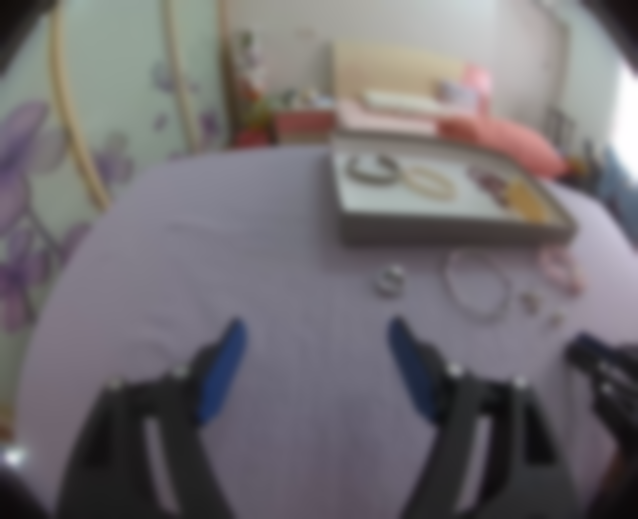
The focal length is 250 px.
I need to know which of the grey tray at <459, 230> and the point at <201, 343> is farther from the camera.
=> the grey tray at <459, 230>
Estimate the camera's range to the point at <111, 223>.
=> 25.0 cm
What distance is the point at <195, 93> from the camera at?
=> 115.0 cm
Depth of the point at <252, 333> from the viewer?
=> 15.3 cm
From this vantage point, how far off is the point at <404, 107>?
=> 139.9 cm
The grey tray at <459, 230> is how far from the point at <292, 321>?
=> 15.7 cm
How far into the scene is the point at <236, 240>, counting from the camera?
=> 21.4 cm
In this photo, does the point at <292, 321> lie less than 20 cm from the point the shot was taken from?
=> yes
